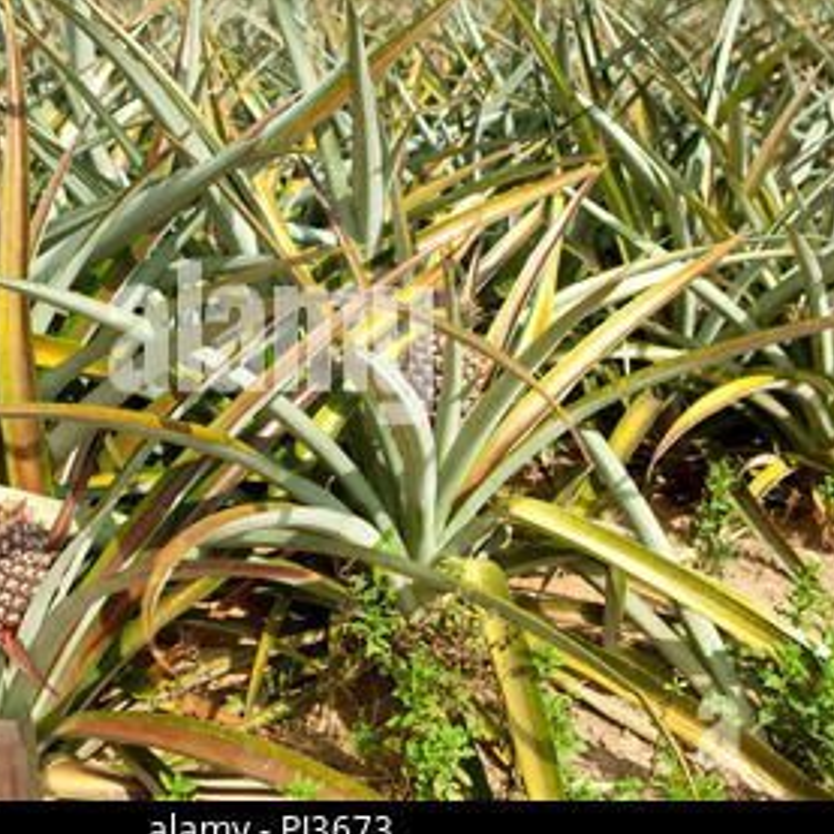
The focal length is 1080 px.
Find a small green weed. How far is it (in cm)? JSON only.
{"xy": [420, 700], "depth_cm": 100.6}
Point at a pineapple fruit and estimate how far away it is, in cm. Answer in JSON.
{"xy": [4, 561], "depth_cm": 94.8}
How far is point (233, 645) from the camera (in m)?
1.21
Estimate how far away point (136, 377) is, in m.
1.00
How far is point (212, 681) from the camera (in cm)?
117.6
